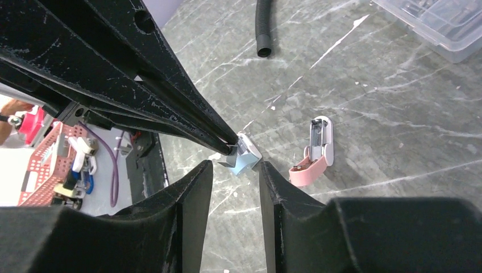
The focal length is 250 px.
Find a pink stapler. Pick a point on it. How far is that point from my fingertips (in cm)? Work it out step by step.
Where the fingertips would meet: at (235, 166), depth ≈ 14.9 cm
Pink stapler: at (307, 170), depth ≈ 24.2 cm
Forward = object depth - fingertip depth = 24.2 - 14.9 = 9.3 cm
Right of the fingertips ≈ 6.6 cm
Down from the fingertips ≈ 1.6 cm
Straight-line distance = √(forward² + right² + down²) = √(9.3² + 6.6² + 1.6²) = 11.5 cm
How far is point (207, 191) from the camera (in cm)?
12.9
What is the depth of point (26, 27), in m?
0.08
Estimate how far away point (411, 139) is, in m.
0.25
